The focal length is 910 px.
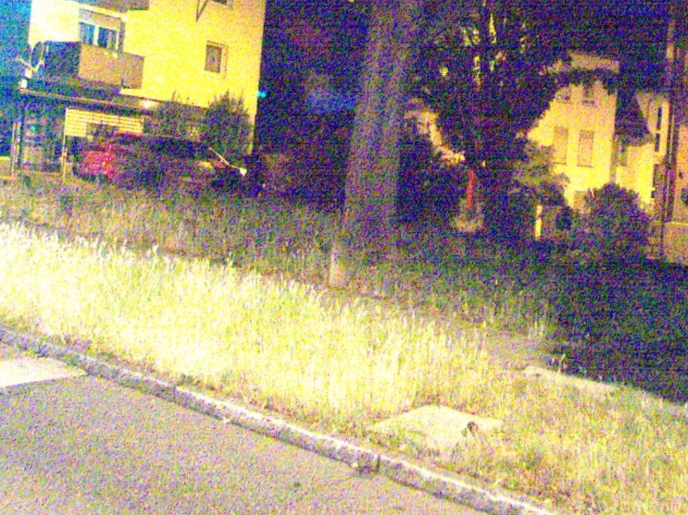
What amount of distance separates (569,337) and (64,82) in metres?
26.1

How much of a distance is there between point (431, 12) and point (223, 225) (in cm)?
408

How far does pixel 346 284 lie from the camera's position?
1009 cm

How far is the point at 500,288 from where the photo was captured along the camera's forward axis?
1036 cm

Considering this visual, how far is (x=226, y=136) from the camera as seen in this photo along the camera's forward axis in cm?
3284

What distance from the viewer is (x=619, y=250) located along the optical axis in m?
14.6

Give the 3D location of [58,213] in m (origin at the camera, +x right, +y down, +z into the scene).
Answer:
(-3.82, -0.60, 12.84)

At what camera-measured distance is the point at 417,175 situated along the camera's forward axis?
2091cm

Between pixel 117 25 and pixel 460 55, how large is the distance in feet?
53.8

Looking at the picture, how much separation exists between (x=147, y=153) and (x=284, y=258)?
12.3 meters

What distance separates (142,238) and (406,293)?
3976 millimetres

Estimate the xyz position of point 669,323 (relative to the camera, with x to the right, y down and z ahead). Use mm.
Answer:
(3230, 635, 8893)

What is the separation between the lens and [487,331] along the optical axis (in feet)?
27.4

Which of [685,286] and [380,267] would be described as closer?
[380,267]

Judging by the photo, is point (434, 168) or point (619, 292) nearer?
point (619, 292)

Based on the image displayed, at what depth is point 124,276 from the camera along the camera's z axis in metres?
8.06

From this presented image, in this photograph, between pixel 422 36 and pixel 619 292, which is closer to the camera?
pixel 619 292

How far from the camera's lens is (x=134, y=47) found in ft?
109

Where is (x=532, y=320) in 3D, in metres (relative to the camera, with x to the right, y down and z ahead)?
(1.88, 0.60, 9.01)

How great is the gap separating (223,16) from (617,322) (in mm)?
29617

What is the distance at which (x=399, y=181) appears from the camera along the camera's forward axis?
1212 cm

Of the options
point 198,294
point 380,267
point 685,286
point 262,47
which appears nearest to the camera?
point 198,294

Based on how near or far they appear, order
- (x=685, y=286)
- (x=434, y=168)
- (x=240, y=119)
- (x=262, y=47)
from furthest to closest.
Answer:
1. (x=262, y=47)
2. (x=240, y=119)
3. (x=434, y=168)
4. (x=685, y=286)
